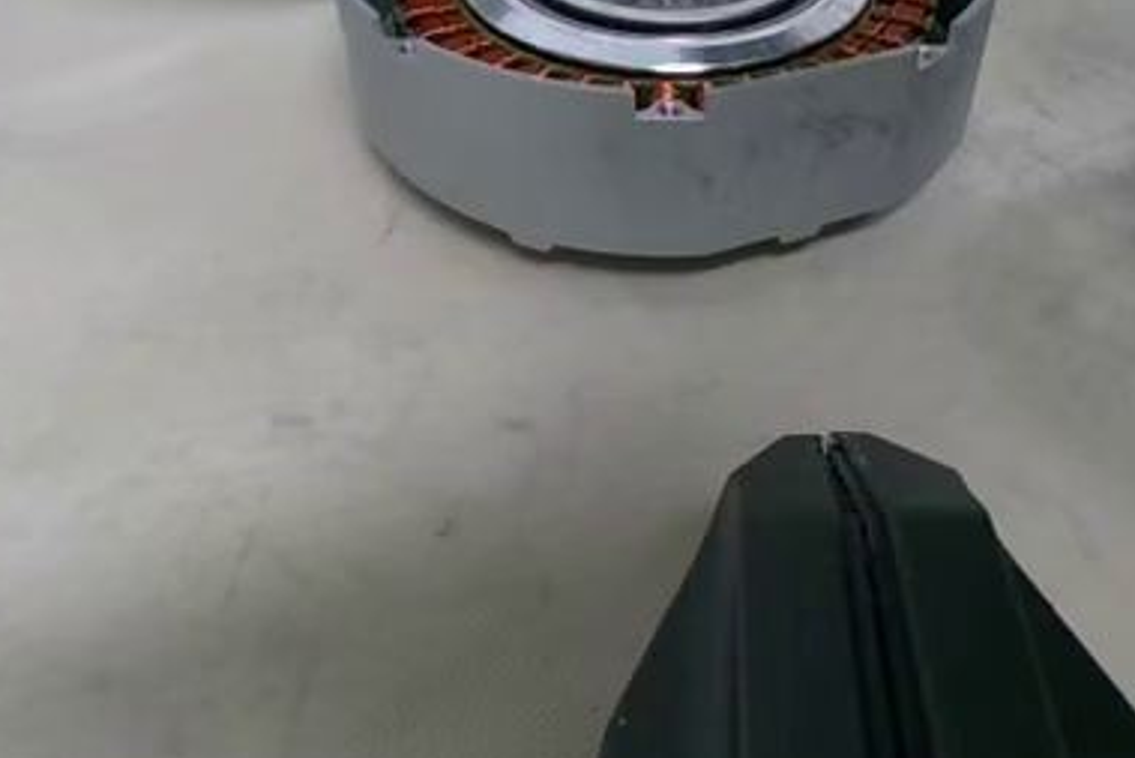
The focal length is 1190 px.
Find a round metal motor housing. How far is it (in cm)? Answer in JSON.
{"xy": [777, 157], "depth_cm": 14.7}
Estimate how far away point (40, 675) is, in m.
0.113
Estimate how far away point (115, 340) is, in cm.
14.5
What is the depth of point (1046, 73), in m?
0.198
